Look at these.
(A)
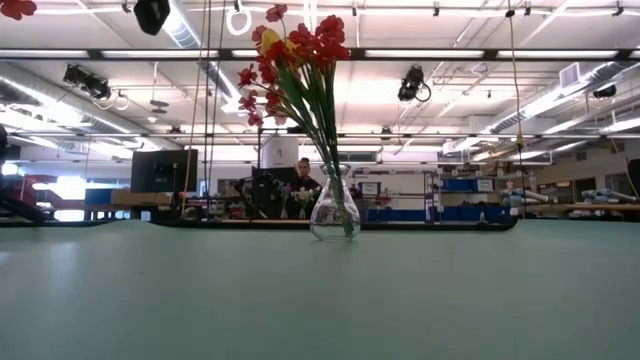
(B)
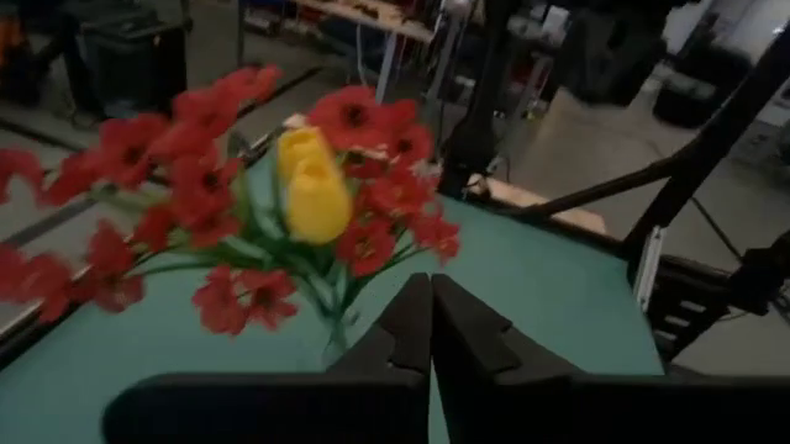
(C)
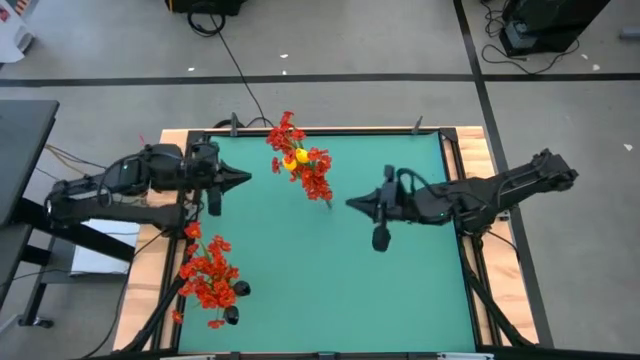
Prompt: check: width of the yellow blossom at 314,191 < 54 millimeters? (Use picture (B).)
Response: yep

